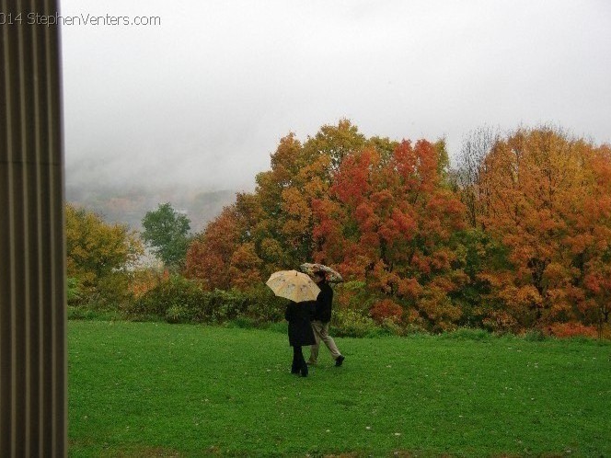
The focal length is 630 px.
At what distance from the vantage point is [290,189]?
121ft

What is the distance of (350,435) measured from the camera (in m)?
7.53

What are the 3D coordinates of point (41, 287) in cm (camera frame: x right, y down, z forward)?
(-151, 33, 360)

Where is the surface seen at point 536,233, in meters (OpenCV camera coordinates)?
(10.32, 0.18, 27.99)

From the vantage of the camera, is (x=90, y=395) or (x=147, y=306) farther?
(x=147, y=306)

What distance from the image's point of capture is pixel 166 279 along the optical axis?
21.8m

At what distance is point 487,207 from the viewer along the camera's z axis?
36.7 metres

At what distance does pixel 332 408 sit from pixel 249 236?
105ft

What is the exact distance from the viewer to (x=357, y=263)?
2849 centimetres

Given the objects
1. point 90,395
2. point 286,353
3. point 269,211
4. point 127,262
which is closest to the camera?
point 90,395

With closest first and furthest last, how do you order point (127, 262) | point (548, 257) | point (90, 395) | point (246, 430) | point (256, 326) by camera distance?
point (246, 430)
point (90, 395)
point (256, 326)
point (548, 257)
point (127, 262)

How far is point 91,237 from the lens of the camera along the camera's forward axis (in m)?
47.7

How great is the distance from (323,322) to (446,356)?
3366 mm

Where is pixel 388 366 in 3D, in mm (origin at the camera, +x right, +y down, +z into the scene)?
(1577, 2605, 11897)

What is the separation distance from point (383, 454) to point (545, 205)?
24.5 meters

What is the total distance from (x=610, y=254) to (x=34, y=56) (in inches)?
1067

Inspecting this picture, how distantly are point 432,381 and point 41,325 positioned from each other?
8227 millimetres

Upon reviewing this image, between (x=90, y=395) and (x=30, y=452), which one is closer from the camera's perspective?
(x=30, y=452)

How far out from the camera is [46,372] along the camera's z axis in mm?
3614

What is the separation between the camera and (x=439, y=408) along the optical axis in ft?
29.0

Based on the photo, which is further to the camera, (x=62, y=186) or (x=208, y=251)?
(x=208, y=251)

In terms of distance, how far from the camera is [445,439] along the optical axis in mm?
7467

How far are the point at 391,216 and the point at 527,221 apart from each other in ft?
20.1
